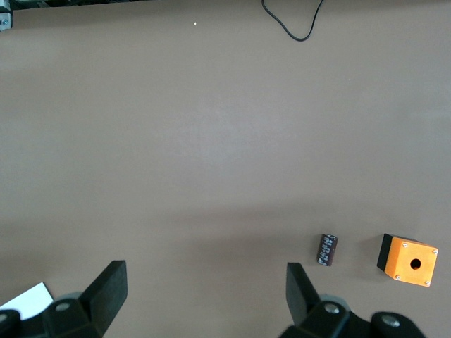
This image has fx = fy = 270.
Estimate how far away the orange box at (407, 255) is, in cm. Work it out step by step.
True size ≈ 8.2 cm
Edge pixels: (402, 281), (411, 240)
Apparent size = √((411 − 402)² + (281 − 240)²) = 42 px
Depth = focal length × true size ÷ apparent size = 270 × 8.2 ÷ 42 = 52.7 cm
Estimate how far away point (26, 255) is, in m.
0.612
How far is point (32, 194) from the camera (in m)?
0.607
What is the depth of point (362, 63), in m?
0.576
